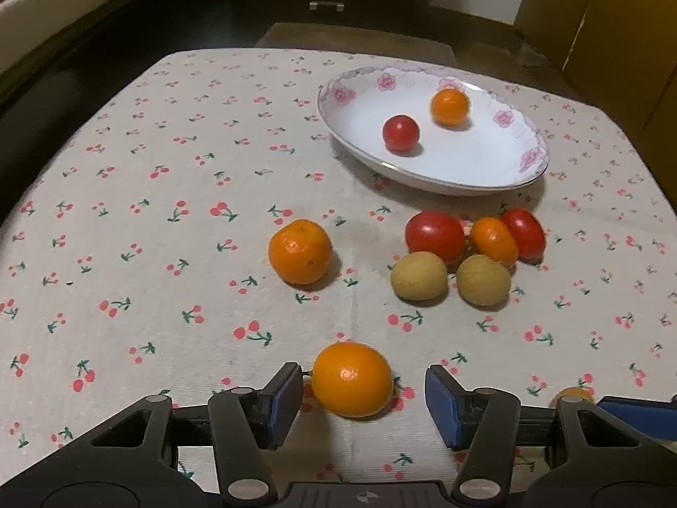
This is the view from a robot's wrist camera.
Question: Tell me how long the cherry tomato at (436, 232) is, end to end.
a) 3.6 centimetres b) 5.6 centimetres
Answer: a

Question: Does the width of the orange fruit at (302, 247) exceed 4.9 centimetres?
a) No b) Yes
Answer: a

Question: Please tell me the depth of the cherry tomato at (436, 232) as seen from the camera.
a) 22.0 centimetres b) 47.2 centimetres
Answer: a

